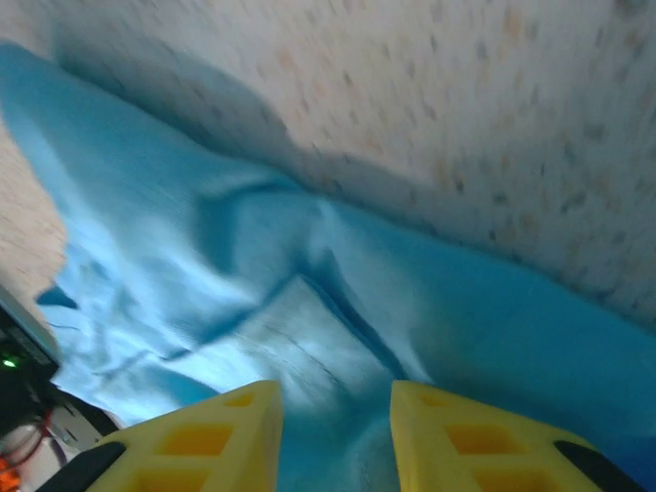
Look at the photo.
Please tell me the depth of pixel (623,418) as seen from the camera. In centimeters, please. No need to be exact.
8 centimeters.
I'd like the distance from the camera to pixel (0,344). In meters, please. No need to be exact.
0.30 meters.
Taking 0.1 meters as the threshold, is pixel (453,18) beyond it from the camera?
No.
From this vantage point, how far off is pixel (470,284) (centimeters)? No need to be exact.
9 centimeters.
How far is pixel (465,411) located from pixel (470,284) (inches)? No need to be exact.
1 inch.
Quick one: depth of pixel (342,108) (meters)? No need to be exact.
0.10 meters.
